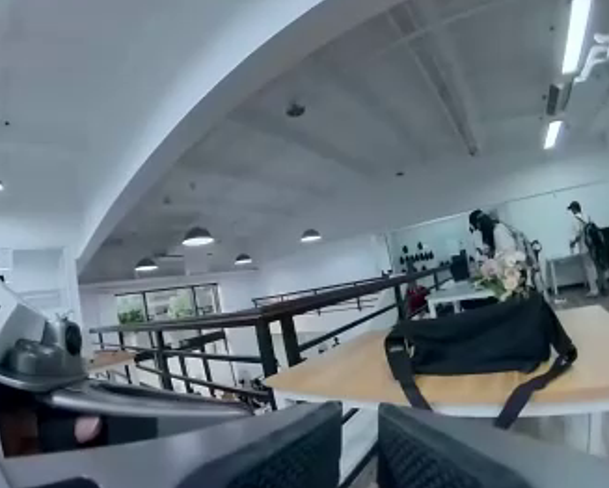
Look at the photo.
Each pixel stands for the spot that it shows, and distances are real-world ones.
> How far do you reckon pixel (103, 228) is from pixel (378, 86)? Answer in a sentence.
Pixel (378, 86) lies at a distance from pixel (103, 228) of about 3.9 m.
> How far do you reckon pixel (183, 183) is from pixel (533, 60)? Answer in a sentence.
Pixel (533, 60) lies at a distance from pixel (183, 183) of about 6.0 m.
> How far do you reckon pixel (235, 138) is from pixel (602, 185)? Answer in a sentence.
Pixel (602, 185) lies at a distance from pixel (235, 138) of about 7.0 m.
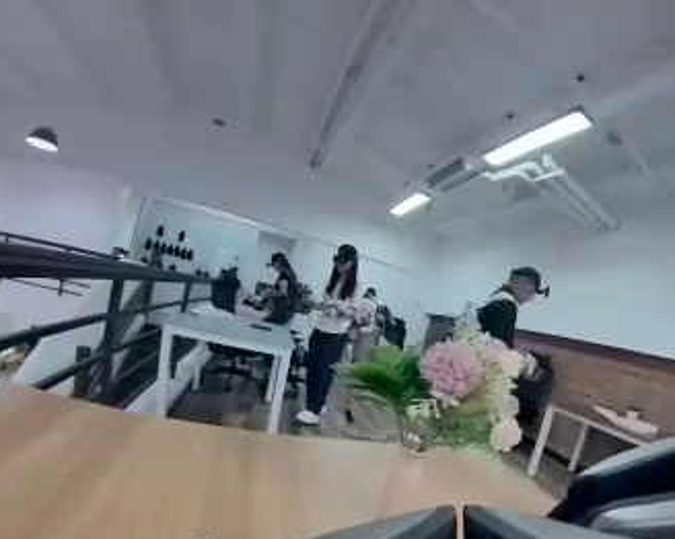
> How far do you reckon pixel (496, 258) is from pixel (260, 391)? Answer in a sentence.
Pixel (260, 391) lies at a distance from pixel (496, 258) of about 3.7 m.
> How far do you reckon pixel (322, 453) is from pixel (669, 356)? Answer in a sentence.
Pixel (669, 356) lies at a distance from pixel (322, 453) of about 3.0 m.
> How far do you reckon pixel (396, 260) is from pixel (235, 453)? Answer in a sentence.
Pixel (235, 453) lies at a distance from pixel (396, 260) of about 5.8 m.
